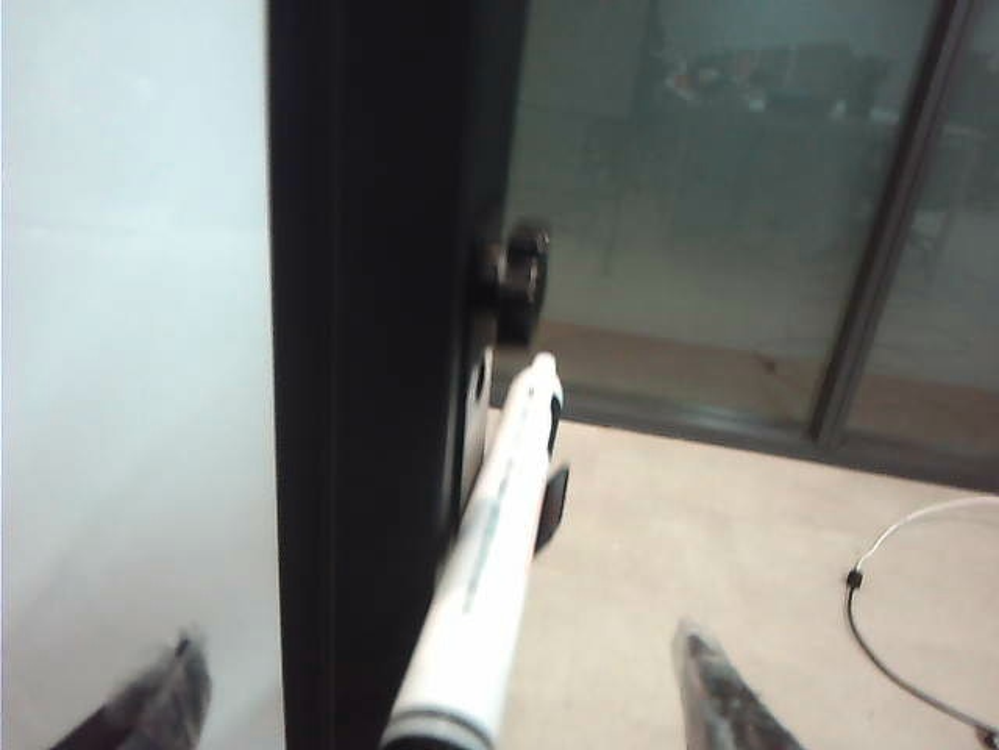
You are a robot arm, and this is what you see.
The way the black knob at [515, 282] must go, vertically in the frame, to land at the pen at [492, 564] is down.
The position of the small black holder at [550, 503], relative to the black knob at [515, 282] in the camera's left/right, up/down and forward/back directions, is 8 millimetres right, 42 millimetres down and 34 millimetres forward.
